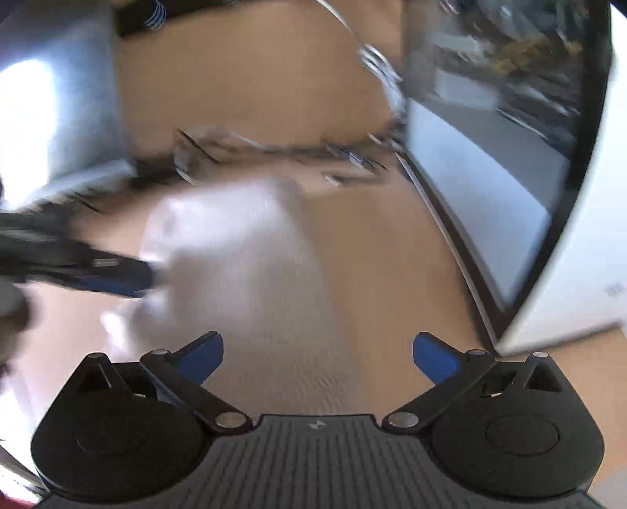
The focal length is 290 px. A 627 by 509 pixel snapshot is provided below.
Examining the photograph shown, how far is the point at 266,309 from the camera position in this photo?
26.9cm

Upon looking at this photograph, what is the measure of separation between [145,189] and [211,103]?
20.2cm

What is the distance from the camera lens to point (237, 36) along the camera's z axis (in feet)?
1.137

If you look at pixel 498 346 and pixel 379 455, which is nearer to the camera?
pixel 379 455

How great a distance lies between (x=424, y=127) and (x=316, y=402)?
0.350m

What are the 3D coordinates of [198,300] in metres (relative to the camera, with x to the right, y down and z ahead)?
(-0.120, 0.035, 0.270)

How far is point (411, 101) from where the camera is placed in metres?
0.363

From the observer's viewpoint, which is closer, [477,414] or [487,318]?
[477,414]

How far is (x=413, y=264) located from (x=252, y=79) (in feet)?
1.254

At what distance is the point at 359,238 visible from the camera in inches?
14.26

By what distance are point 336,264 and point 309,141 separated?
26.4cm

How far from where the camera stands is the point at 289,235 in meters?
0.339

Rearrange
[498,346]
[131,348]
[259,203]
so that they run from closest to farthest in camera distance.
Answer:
1. [498,346]
2. [131,348]
3. [259,203]

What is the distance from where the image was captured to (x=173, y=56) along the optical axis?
355 mm

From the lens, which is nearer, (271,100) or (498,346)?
(498,346)

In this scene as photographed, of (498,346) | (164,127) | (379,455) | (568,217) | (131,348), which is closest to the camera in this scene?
(379,455)

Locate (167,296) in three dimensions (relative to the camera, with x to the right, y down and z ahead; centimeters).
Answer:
(-16.3, 3.3, 28.1)

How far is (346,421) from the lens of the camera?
0.058 metres

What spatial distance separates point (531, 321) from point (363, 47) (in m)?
0.443

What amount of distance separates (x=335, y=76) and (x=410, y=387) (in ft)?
1.480

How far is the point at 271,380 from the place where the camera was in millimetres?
220

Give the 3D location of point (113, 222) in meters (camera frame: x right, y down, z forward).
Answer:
(-0.381, -0.079, 0.436)

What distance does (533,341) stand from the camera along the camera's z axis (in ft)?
0.581
